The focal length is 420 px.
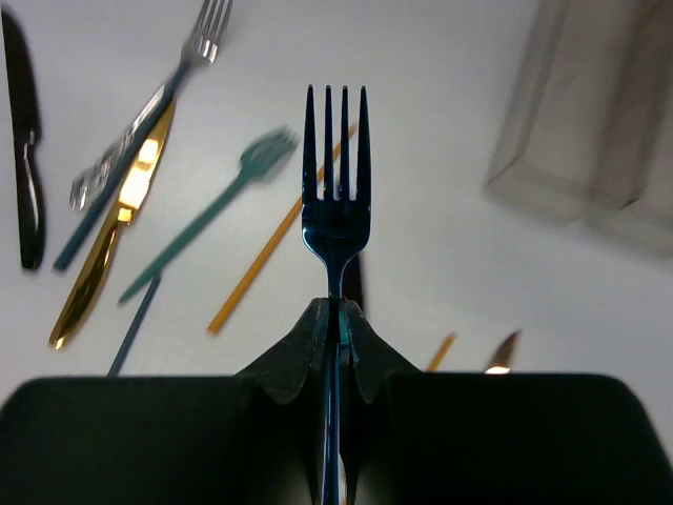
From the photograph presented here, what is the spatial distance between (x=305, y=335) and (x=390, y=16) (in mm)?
307

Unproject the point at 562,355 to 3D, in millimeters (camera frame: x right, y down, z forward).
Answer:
(164, 75, 294)

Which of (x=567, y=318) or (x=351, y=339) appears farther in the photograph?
(x=567, y=318)

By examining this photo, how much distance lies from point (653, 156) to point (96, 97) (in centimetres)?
42.8

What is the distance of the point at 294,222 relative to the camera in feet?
0.997

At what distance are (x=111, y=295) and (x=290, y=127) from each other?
179mm

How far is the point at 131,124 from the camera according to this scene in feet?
1.018

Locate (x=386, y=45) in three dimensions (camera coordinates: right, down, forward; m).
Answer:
(0.042, -0.160, 0.322)

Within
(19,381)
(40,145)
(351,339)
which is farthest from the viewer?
(40,145)

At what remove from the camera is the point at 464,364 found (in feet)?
0.961

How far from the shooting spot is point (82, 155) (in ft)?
1.010

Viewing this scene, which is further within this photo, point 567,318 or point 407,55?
point 407,55

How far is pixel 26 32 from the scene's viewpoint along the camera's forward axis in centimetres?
31.8

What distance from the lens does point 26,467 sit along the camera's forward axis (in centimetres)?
2.9

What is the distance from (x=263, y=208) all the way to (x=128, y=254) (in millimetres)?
103

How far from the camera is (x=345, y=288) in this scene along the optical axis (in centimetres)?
29.8

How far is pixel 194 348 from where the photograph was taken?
29.2 cm

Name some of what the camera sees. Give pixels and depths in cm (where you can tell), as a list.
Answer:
- dark blue fork (334, 203): 13.9 cm
- clear containers (589, 116)
